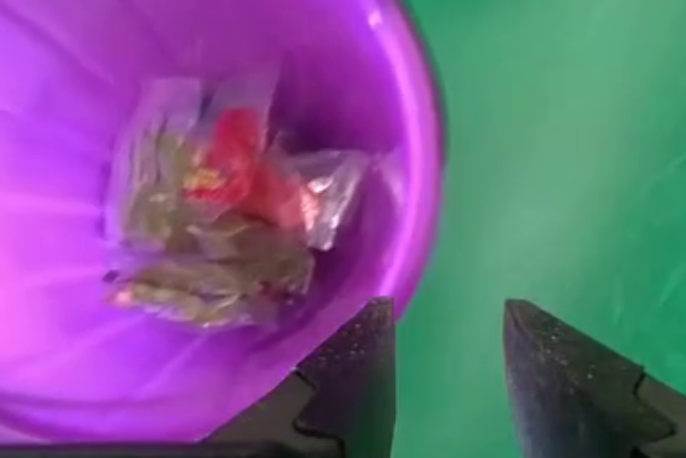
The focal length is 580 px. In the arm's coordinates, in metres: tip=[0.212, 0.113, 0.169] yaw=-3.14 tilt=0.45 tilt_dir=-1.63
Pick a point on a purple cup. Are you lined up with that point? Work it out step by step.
Purple cup: at (20, 164)
Spot straight below the gripper: (411, 297)
Gap right in the image ≈ -0.147 m
Gap up in the image ≈ 0.050 m
Image right, in the arm's axes = (cos(yaw), sin(yaw)) = (cos(-3.14), sin(-3.14)) = (-1.000, -0.002)
Image up, in the arm's axes = (-sin(yaw), cos(yaw)) = (0.002, -1.000)
Move = gap right × image right + gap up × image up = -0.147 × (-1.000, -0.002) + 0.050 × (0.002, -1.000) = (0.147, -0.050) m
New position = tip + move = (0.212, 0.113) + (0.147, -0.050) = (0.359, 0.063) m
Distance to move = √(0.147² + (-0.050)²) = 0.155 m
Lined up (within 0.02 m)? 0.155 ≥ 0.02, so no
